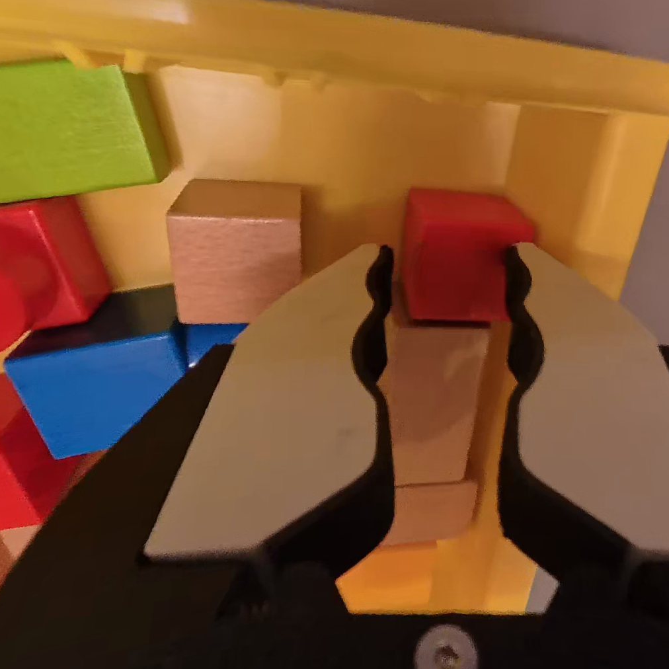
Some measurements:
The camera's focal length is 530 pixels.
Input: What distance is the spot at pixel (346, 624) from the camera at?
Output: 55 mm.
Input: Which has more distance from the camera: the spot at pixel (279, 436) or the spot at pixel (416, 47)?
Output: The spot at pixel (279, 436).
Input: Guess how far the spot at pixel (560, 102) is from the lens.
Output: 55 mm.
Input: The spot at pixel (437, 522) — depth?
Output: 187 mm.
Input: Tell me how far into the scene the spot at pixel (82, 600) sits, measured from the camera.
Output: 67 mm.
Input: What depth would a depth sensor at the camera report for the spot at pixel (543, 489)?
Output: 66 mm.
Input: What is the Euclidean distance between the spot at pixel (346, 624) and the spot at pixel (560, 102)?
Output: 59 mm.
